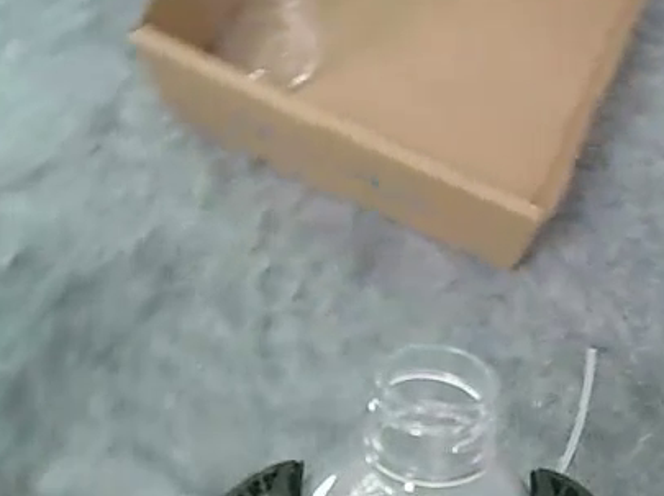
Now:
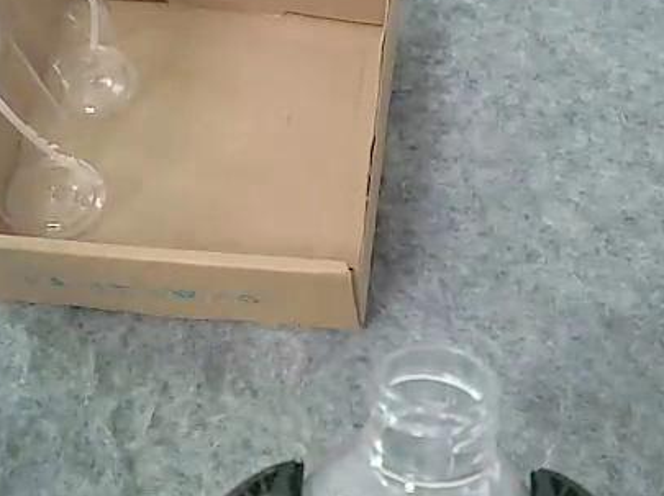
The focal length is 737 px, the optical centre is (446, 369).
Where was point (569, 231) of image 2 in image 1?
out of view
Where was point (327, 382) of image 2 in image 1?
[461, 307]
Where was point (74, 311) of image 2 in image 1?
[258, 163]
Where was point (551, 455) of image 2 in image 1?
[643, 444]
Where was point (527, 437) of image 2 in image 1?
[626, 420]
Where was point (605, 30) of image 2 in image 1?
out of view
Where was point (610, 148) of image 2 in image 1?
out of view
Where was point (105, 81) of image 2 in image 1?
out of view
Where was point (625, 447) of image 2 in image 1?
out of view
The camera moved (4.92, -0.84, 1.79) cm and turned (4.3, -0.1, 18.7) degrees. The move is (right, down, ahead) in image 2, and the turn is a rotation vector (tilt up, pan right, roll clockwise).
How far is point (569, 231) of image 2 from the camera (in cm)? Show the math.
Same point in image 1: out of view, so can't triangulate
Depth ≈ 30.9 cm
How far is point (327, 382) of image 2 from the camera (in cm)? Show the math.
Same point in image 1: (461, 307)
Lens distortion: small
With the camera's turn undone = (461, 307) rotated by (-4.3, 0.1, -18.7) degrees = (451, 360)
Parallax in x = 451 − 327 = 124 px
Pixels from centre = 451 − 446 = 5 px
Depth = (focal length × move right − pixels from centre × move ahead) / parallax = (737 × 4.92 − 5 × 1.79) / 124 = (3626.04 − 8.95) / 124 = 3617.09 / 124 = 29.2 cm
